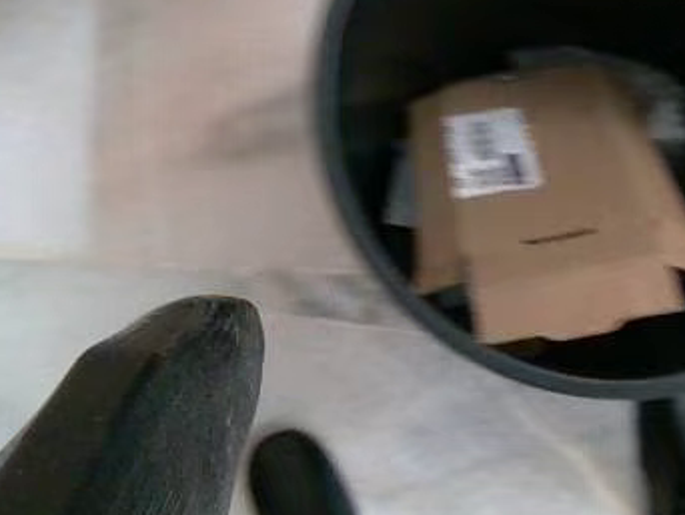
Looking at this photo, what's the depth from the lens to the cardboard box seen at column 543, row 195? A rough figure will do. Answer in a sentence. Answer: Seen from the camera, the cardboard box seen at column 543, row 195 lies at a depth of 468 millimeters.
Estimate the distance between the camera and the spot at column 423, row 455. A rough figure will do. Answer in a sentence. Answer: The estimated depth of the spot at column 423, row 455 from the camera is 626 millimeters.
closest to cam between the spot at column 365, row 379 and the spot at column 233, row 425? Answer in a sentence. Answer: When the spot at column 365, row 379 and the spot at column 233, row 425 are compared by distance to the camera, the closer is the spot at column 233, row 425.
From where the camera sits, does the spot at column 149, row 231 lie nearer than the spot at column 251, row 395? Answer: No.
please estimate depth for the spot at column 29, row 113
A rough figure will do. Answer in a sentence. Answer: From the viewpoint of this photo, the spot at column 29, row 113 is 686 millimeters away.
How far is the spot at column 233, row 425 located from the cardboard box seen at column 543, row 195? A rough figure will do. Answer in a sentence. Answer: Between the spot at column 233, row 425 and the cardboard box seen at column 543, row 195, the distance is 397 millimeters.
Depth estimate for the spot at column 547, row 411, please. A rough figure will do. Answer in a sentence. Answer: From the viewpoint of this photo, the spot at column 547, row 411 is 626 millimeters away.
